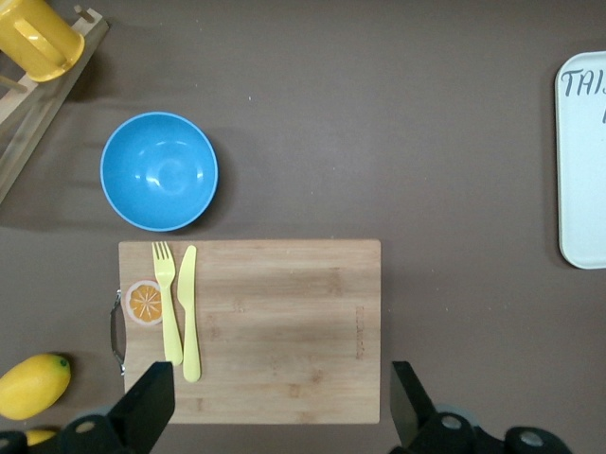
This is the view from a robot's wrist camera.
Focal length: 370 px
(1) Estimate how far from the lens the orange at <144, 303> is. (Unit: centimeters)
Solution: Around 46.3 cm
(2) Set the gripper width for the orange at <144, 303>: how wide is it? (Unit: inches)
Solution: Around 1.8 in
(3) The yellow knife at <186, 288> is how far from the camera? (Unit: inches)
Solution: Around 18.1 in
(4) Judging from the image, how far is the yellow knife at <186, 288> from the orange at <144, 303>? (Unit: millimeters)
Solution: Around 57 mm
